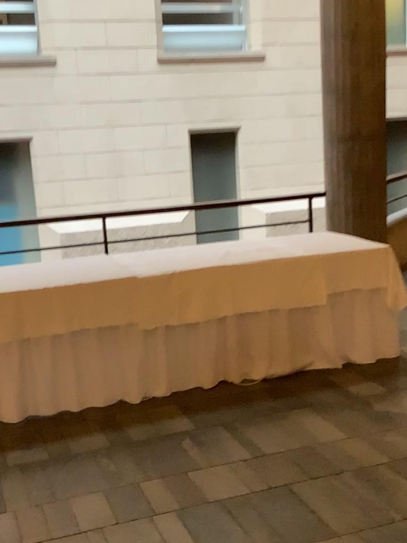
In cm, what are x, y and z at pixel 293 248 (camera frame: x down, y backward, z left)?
(-15, -482, -57)

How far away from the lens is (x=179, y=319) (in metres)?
4.44

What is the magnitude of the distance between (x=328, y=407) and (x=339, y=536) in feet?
4.31

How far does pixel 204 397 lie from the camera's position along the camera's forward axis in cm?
440

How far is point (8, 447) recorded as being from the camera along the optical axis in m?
3.85

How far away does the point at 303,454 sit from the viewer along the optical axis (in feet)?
11.7

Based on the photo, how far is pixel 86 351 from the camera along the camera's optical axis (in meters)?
4.30

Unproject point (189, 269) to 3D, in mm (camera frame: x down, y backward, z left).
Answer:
(-12, -4434, 79)

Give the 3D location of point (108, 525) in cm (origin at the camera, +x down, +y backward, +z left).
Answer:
(101, -304, 38)

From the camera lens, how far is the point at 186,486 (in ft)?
10.9

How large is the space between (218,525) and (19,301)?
1.76m

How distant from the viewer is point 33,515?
3.16 metres

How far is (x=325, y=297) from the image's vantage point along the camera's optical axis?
473 centimetres

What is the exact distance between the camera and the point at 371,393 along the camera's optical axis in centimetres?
431
